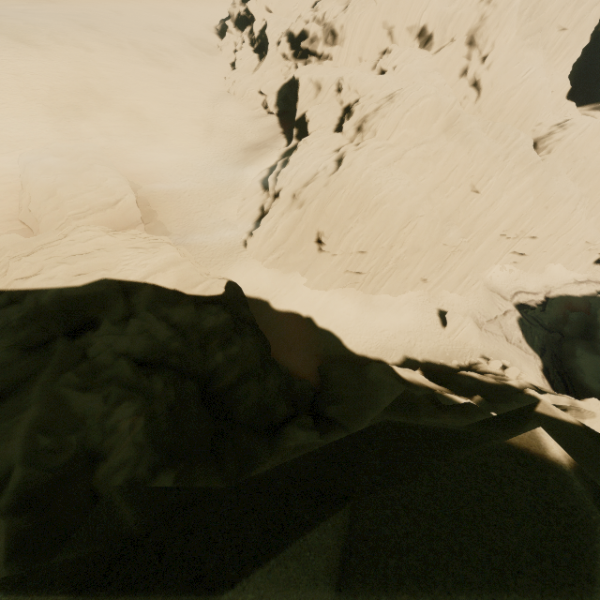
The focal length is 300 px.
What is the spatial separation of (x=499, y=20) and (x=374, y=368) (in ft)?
148

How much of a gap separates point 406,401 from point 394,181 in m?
25.7

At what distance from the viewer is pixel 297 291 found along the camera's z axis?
1198 inches

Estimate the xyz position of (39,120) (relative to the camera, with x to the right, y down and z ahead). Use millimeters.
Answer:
(-26314, -18159, 30344)

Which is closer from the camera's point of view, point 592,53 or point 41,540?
point 41,540

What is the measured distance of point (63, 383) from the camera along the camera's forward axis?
11055 millimetres

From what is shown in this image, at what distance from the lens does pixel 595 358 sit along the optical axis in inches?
1305

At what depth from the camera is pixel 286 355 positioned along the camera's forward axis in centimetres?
2609

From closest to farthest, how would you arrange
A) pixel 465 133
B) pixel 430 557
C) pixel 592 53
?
pixel 430 557, pixel 465 133, pixel 592 53

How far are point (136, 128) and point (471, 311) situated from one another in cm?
4558

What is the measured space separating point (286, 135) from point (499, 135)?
87.6 ft

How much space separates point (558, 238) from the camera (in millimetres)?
40812

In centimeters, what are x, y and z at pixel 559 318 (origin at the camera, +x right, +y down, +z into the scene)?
(3321, 234, 3844)

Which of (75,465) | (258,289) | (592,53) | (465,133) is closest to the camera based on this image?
(75,465)

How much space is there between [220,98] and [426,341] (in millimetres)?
47059

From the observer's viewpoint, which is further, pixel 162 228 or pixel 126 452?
pixel 162 228

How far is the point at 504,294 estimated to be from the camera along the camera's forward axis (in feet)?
129

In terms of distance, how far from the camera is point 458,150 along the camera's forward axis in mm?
32688

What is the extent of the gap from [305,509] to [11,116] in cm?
4406

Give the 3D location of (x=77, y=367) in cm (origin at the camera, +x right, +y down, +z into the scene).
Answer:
(-880, 265, 1186)

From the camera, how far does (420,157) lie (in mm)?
30859

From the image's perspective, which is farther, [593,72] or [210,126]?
[593,72]

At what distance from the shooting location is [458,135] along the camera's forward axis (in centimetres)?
3294
